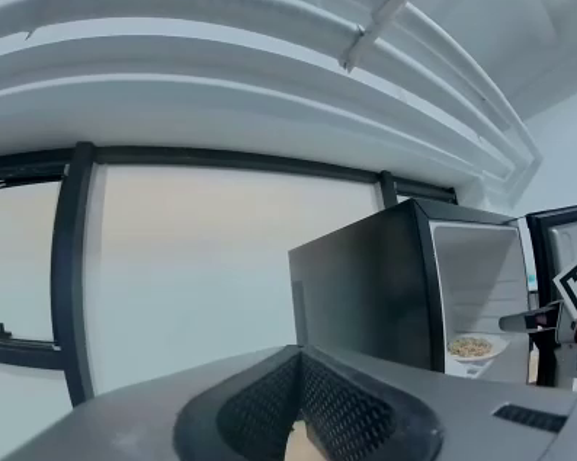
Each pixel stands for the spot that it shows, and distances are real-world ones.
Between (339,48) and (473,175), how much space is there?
1.56 m

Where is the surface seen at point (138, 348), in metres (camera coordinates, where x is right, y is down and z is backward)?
(-0.596, 0.460, -0.708)

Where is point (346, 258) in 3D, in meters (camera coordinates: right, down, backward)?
(0.080, 0.038, -0.296)

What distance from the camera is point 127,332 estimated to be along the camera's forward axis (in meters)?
0.71

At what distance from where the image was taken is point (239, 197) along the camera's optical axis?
3.350 ft

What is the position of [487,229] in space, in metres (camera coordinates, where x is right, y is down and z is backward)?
(0.305, -0.005, -0.267)

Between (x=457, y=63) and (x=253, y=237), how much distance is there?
4.133ft

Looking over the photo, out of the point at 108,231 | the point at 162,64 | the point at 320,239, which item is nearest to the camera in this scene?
the point at 320,239

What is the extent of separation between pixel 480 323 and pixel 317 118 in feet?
3.15

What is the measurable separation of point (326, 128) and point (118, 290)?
111.9 centimetres

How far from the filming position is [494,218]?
0.28 meters

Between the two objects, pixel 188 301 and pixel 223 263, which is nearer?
pixel 188 301

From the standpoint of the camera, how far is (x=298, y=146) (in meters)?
1.05

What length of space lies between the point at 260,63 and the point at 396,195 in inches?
43.15

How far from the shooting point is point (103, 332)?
0.68m

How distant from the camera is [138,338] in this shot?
2.362 ft

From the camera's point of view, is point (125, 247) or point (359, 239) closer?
point (359, 239)

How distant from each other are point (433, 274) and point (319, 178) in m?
1.08

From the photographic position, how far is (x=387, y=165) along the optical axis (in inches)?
50.67

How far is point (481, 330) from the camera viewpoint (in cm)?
38.9

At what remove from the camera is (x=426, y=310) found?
0.18m

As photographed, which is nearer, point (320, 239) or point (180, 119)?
point (320, 239)

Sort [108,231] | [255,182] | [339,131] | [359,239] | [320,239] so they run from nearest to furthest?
[359,239]
[320,239]
[108,231]
[339,131]
[255,182]
